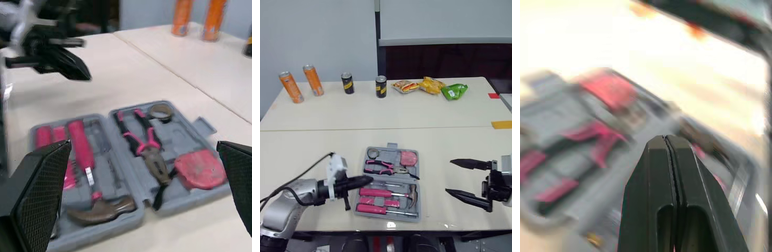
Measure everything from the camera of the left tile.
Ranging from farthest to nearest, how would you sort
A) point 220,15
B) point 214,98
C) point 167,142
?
point 220,15 > point 214,98 > point 167,142

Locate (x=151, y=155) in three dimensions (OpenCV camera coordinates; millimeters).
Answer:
(35, 40, 283)

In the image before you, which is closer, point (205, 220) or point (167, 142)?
point (205, 220)

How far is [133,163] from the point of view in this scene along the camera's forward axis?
273mm

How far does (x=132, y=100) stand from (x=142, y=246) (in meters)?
0.273

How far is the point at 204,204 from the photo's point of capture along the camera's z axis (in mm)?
245

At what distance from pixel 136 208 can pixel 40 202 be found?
178mm

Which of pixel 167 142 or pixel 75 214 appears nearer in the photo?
pixel 75 214

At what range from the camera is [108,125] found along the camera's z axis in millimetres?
332

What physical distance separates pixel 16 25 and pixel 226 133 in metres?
0.345

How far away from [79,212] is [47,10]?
9.74 inches

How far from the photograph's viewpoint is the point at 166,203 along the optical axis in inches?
9.12

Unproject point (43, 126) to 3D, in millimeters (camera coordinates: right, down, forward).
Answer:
(-130, 1, 333)

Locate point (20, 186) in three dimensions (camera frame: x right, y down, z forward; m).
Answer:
(-0.031, 0.018, 0.063)

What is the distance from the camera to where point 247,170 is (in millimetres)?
79

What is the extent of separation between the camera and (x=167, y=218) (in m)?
0.232

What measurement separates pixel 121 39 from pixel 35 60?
1.712 ft

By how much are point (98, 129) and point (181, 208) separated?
168mm

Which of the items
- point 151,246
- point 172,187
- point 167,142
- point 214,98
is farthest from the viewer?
point 214,98

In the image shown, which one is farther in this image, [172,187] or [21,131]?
[21,131]

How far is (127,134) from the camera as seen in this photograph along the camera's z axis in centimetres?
31.6

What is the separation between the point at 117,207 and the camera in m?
0.228

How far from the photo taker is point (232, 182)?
0.296 ft
